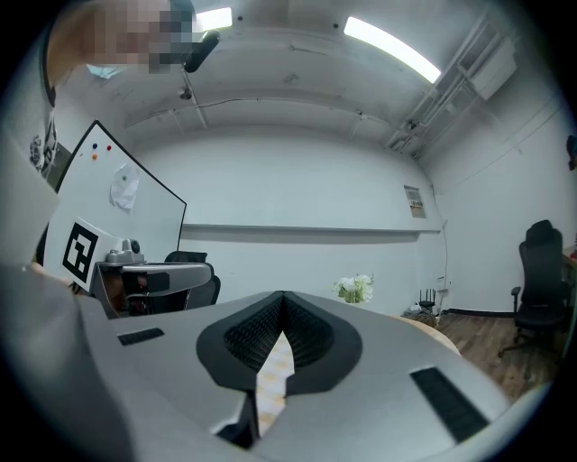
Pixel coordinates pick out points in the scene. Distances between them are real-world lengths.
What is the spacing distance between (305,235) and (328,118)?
1749 millimetres

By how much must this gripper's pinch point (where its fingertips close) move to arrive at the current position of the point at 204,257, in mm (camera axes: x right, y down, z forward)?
(-562, 154, 722)

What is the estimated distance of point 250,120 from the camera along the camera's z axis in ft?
5.512

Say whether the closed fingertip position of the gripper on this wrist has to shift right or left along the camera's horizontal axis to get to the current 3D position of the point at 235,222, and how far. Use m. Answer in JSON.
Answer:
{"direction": "left", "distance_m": 0.529}

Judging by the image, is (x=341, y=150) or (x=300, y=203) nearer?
(x=300, y=203)

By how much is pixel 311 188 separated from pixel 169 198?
149.0 centimetres

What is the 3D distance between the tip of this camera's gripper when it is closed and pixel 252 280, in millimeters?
1376

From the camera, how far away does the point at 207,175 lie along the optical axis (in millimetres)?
1466

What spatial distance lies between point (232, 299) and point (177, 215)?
1047 mm

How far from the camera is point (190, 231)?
1.407 m

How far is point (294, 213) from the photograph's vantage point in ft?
4.668

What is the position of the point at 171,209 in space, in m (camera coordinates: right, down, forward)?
(-1.133, -0.170, 1.085)

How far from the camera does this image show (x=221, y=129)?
5.569 feet

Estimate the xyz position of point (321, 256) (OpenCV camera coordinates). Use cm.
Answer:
(37.2, 32.8, 146.1)

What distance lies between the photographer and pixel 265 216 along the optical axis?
1389 millimetres

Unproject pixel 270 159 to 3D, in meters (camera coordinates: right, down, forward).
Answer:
(-0.211, -0.850, 1.588)

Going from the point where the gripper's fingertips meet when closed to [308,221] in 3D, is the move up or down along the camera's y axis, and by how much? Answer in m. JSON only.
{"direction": "up", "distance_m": 0.113}

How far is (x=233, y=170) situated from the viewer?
1.503 m

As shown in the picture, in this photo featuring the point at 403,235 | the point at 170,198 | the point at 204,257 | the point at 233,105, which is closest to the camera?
the point at 204,257

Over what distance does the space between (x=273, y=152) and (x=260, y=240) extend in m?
1.138

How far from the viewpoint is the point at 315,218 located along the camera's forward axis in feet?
4.674

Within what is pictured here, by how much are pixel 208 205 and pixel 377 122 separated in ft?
8.708

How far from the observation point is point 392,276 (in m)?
1.459

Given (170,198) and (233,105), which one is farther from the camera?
(233,105)

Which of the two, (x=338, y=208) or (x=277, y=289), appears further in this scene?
(x=338, y=208)

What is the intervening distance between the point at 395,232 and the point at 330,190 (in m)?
1.137

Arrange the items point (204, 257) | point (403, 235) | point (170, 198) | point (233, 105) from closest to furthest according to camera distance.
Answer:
point (204, 257) → point (170, 198) → point (233, 105) → point (403, 235)
